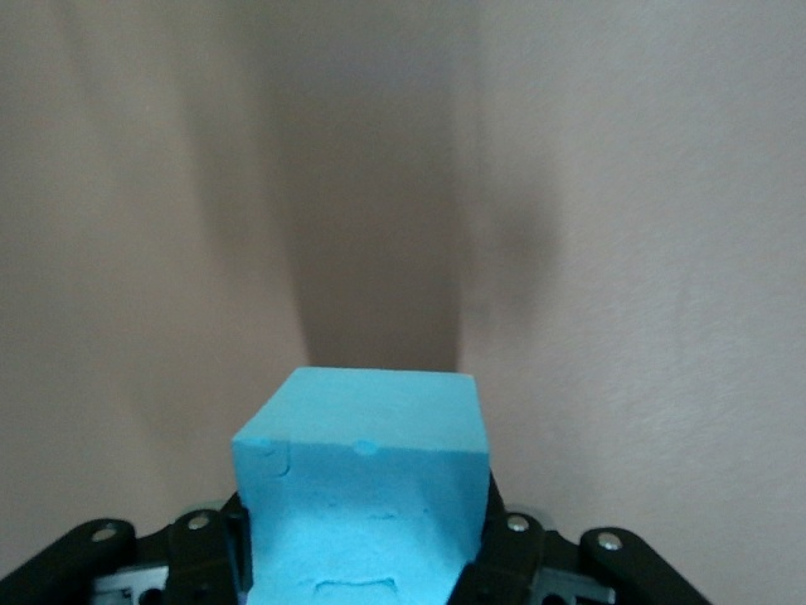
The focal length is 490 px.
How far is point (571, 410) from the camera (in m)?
0.195
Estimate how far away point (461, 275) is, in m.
0.193
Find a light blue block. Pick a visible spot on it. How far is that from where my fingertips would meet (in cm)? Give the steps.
Where the fingertips would meet: pixel (376, 492), depth ≈ 16.4 cm
Light blue block: pixel (362, 465), depth ≈ 11.3 cm
Forward = object depth - fingertip depth = 11.3 - 16.4 = -5.1 cm
Right of the fingertips ≈ 0.0 cm
Down from the fingertips ≈ -2.6 cm
Straight-line distance = √(forward² + right² + down²) = √((-5.1)² + 0.0² + (-2.6)²) = 5.7 cm
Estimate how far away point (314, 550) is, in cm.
11.8
